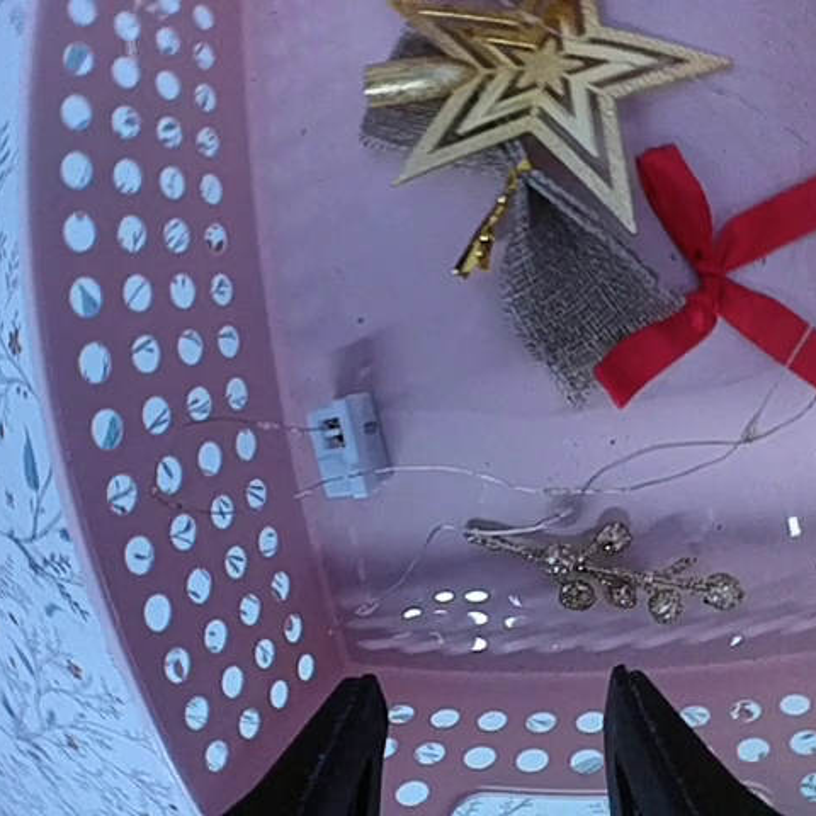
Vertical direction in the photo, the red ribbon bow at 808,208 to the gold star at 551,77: up.
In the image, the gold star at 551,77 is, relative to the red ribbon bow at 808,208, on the left.
